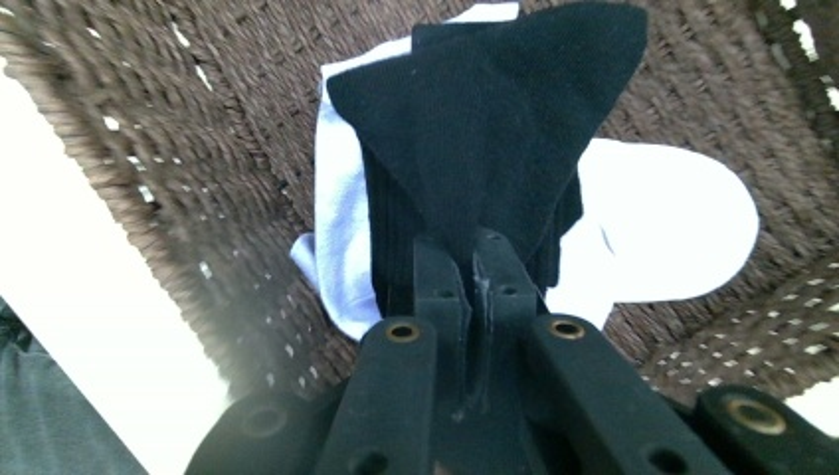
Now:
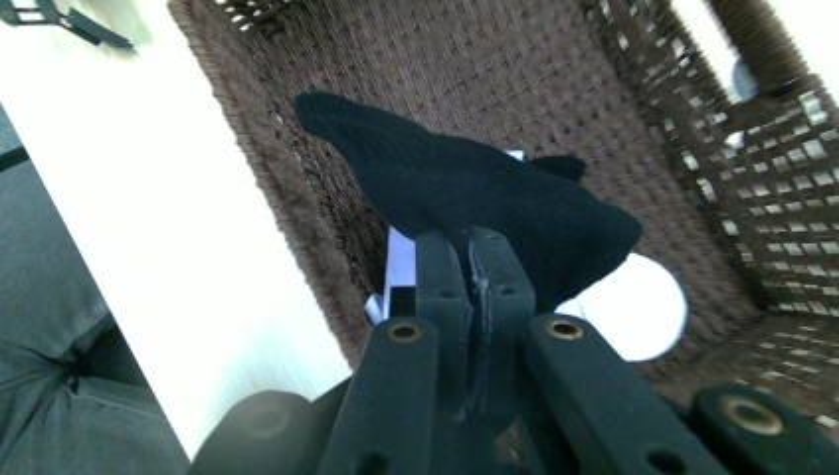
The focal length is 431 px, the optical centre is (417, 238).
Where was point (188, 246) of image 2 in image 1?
[61, 182]
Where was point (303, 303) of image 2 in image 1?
hidden
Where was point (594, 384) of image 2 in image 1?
on the gripper
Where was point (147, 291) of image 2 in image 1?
[21, 246]
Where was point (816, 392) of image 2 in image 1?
out of view
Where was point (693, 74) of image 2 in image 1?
out of view
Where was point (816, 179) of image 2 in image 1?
out of view
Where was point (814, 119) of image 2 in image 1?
out of view
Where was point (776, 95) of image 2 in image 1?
out of view
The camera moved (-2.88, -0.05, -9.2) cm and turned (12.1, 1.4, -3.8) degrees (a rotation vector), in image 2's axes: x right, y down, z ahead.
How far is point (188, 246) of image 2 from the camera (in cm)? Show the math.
Match in image 1: (61, 182)
Lens distortion: small
Corrected for the turn = (61, 182) rotated by (-12.1, -1.4, 3.8) degrees = (48, 249)
Parallax in x = 48 - 188 = -140 px
Pixels from centre = 48 - 417 = -369 px
Depth = (focal length × move right - pixels from centre × move ahead) / parallax = (431 × (-2.88) - (-369) × (-9.2)) / (-140) = (-1241.28 - 3394.8) / (-140) = -4636.08 / (-140) = 33.1 cm
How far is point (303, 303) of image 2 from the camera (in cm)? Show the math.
Match in image 1: hidden, so can't triangulate
Estimated depth ≈ 32.2 cm
